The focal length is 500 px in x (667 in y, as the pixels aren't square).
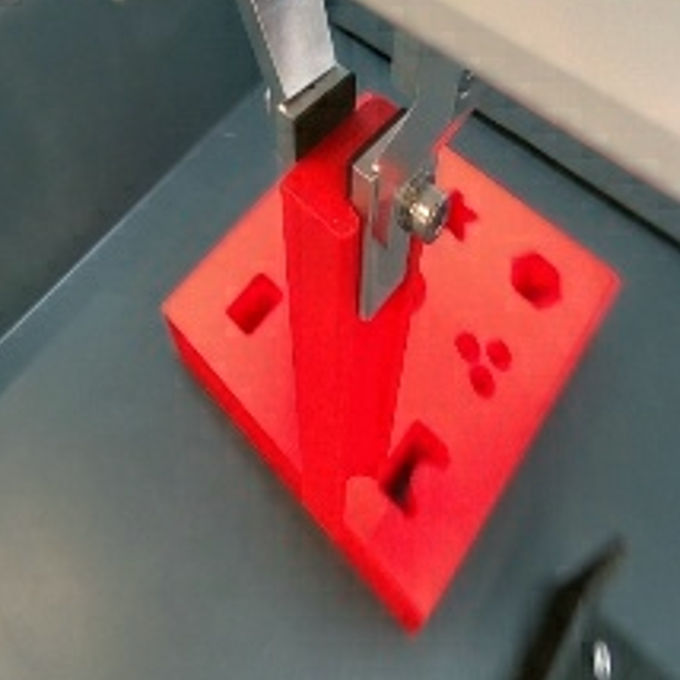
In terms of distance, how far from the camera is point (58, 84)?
368 mm

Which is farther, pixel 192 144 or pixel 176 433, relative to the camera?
pixel 192 144

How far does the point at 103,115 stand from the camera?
1.311ft

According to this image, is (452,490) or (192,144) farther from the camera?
(192,144)

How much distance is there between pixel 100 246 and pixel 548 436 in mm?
381

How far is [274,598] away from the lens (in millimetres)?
308

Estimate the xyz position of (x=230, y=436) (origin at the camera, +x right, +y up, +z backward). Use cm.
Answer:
(-7.9, -5.3, -35.3)

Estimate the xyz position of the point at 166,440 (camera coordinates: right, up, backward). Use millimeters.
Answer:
(-125, -54, -351)

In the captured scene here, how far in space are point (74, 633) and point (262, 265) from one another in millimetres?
217

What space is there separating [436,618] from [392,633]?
29 millimetres

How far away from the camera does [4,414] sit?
14.08 inches

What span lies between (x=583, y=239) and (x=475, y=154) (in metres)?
0.11

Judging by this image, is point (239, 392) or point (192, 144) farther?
point (192, 144)

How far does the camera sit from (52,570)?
31.2 cm

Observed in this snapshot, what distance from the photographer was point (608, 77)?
0.07m

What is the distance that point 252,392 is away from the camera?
1.025ft

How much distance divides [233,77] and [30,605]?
38.0cm

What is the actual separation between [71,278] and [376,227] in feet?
1.22

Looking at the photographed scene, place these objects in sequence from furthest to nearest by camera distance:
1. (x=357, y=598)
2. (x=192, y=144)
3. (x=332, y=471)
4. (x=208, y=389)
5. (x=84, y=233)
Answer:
1. (x=192, y=144)
2. (x=84, y=233)
3. (x=208, y=389)
4. (x=357, y=598)
5. (x=332, y=471)

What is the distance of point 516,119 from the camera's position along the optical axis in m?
0.47

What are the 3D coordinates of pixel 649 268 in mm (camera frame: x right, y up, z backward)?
(255, 44, -419)

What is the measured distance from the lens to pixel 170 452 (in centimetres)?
34.7

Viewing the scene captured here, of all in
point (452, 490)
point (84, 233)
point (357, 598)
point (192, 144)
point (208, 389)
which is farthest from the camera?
point (192, 144)
